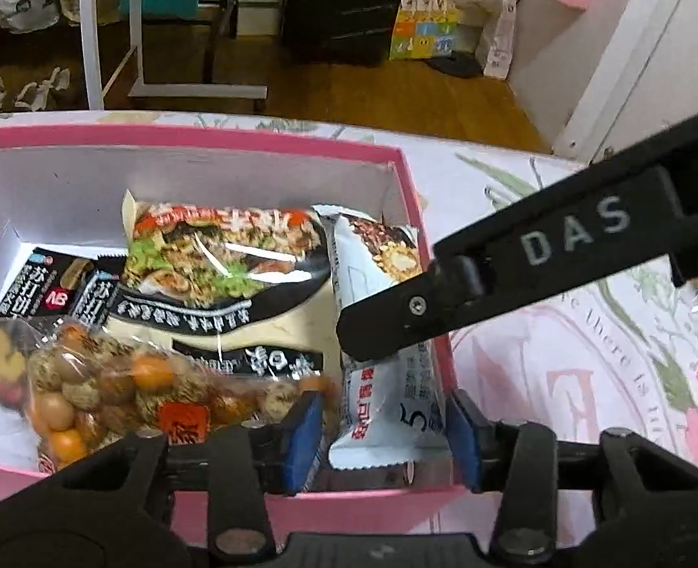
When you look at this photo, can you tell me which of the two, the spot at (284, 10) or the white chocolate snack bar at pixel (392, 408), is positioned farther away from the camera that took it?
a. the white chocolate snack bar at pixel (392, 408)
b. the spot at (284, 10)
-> b. the spot at (284, 10)
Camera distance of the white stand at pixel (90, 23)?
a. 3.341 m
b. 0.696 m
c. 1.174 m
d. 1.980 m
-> b. 0.696 m
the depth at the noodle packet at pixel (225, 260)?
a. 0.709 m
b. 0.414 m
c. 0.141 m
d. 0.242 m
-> d. 0.242 m
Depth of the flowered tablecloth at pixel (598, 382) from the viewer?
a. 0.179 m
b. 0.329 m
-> b. 0.329 m
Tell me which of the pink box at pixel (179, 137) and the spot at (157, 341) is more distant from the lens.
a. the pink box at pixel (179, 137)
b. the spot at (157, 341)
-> a. the pink box at pixel (179, 137)
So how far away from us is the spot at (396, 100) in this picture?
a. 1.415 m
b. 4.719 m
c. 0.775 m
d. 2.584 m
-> a. 1.415 m
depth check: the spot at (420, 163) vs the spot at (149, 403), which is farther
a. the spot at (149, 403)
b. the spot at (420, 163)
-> b. the spot at (420, 163)
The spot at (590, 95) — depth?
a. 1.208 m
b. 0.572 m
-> a. 1.208 m
